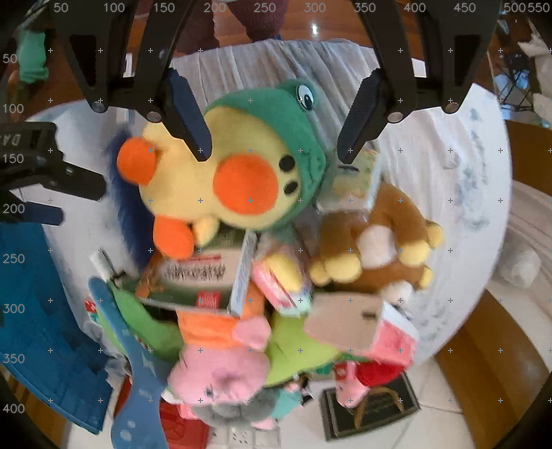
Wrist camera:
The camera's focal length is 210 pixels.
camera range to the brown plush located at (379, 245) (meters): 0.171
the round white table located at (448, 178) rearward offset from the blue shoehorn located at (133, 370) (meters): 0.089
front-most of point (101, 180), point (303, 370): point (101, 180)
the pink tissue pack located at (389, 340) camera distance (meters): 0.138
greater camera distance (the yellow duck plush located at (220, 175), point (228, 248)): point (228, 248)
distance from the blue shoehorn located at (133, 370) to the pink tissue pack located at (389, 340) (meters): 0.262
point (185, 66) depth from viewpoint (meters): 0.178
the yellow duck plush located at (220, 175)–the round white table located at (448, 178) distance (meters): 0.310
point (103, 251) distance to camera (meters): 0.259
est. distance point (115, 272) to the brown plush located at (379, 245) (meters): 0.381
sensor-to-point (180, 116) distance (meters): 0.071
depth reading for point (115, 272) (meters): 0.273
